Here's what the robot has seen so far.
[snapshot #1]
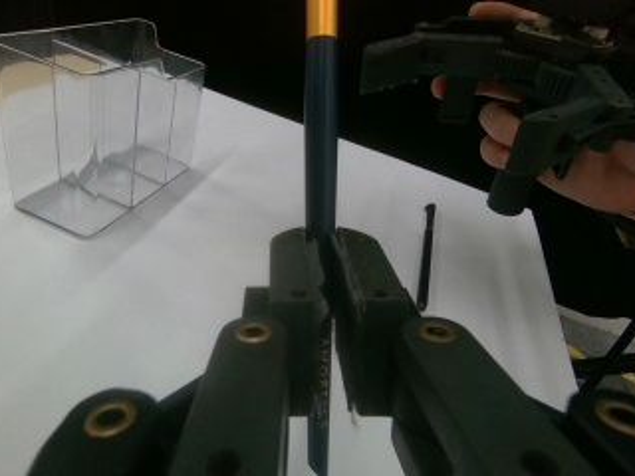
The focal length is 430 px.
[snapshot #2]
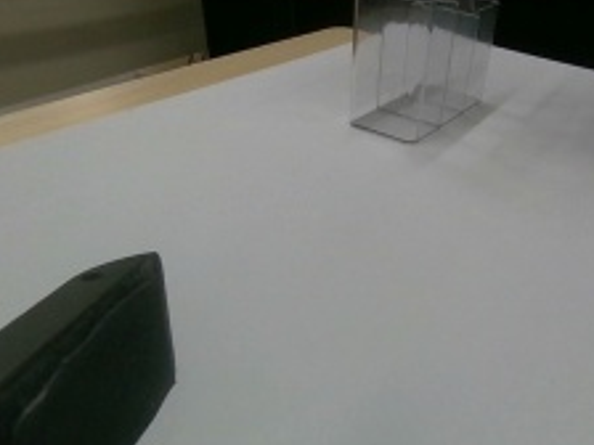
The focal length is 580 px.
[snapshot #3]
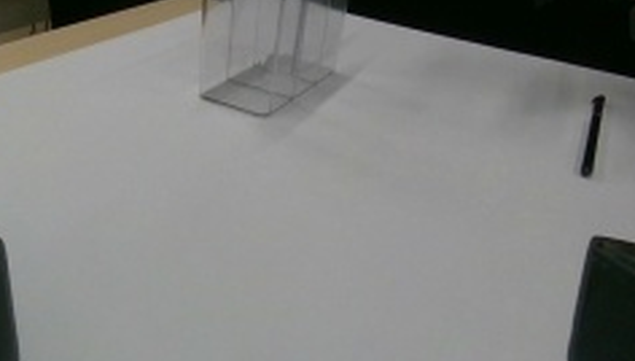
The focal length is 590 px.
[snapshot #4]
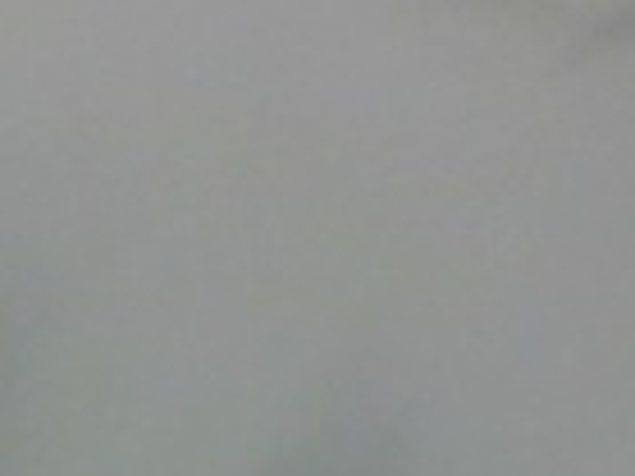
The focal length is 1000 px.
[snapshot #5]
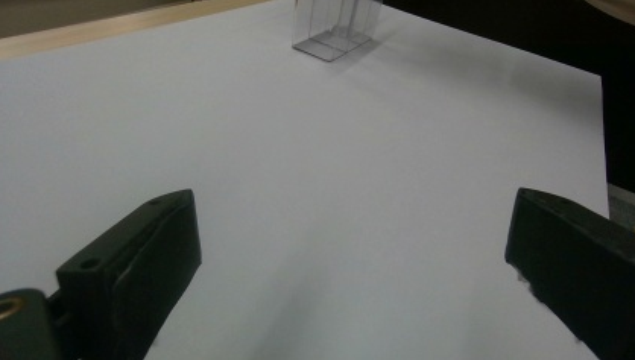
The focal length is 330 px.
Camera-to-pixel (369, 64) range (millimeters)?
410 millimetres
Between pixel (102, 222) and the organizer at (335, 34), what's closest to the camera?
pixel (102, 222)
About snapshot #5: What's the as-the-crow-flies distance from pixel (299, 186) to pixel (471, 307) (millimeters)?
133 millimetres
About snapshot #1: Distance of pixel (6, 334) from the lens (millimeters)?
185 millimetres
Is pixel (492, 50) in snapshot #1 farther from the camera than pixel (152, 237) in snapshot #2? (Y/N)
N
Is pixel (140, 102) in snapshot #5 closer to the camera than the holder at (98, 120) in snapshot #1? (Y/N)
N
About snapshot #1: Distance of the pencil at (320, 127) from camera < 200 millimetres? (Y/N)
Y
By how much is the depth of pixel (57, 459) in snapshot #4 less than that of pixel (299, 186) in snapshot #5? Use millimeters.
43 millimetres
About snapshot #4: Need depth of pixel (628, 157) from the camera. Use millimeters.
276 millimetres
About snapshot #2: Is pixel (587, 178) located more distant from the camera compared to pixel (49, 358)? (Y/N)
Y
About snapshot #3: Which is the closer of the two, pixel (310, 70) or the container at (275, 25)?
the container at (275, 25)
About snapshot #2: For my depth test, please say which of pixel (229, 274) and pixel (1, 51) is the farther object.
pixel (1, 51)
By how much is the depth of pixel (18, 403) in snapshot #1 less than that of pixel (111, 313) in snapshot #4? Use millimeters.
59 millimetres
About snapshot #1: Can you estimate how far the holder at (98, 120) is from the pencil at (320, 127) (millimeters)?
172 millimetres
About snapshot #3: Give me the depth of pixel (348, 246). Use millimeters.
299 millimetres
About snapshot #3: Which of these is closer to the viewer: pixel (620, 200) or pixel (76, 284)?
pixel (76, 284)
